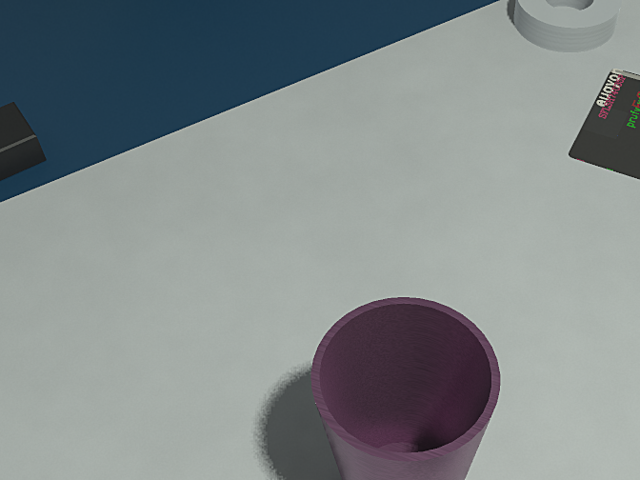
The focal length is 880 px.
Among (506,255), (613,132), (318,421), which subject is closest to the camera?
(318,421)

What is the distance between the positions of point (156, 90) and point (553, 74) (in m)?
0.25

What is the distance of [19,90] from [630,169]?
37.9 centimetres

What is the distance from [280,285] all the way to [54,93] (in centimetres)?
21.9

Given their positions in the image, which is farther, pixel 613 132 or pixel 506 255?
pixel 613 132

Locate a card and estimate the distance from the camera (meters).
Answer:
[634, 126], 0.514 meters

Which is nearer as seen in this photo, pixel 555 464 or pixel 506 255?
pixel 555 464

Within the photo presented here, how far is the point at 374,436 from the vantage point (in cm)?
38.3

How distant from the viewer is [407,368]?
1.160 feet

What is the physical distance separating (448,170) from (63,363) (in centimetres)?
23.1

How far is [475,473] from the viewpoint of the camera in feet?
1.26

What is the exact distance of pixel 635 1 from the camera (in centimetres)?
59.1

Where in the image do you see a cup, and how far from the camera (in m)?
[405,390], 0.364 m

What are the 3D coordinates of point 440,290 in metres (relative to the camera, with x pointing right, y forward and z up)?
(0.061, 0.448, -0.025)

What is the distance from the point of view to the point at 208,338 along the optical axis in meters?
0.44

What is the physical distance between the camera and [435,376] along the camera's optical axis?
0.35m

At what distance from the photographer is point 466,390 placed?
1.106 ft

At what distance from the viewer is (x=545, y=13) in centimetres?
55.7

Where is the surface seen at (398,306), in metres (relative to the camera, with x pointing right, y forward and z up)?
(0.029, 0.328, -0.025)
